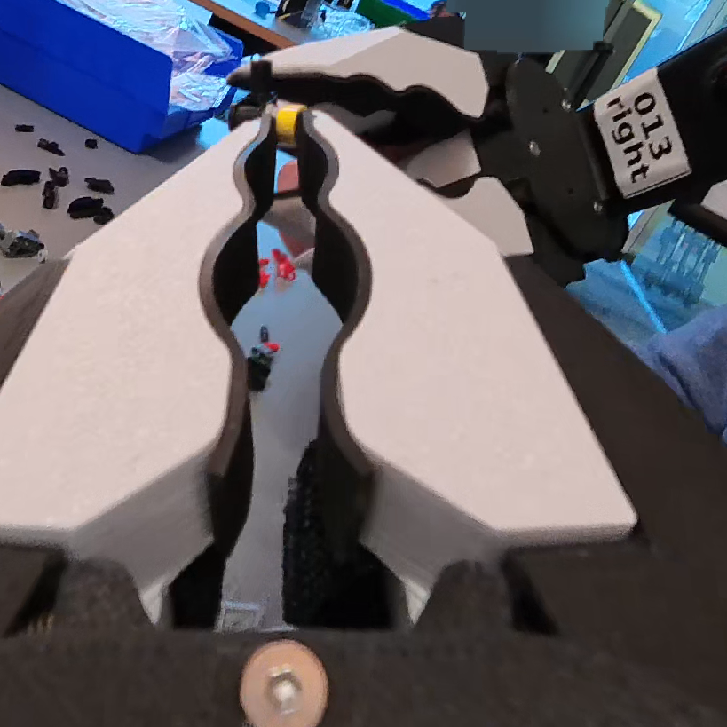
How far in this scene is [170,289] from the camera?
88 millimetres

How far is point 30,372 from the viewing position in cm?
7.7

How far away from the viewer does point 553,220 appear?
9.33 inches

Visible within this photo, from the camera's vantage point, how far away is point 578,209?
249mm

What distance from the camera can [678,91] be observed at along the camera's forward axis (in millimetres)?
235
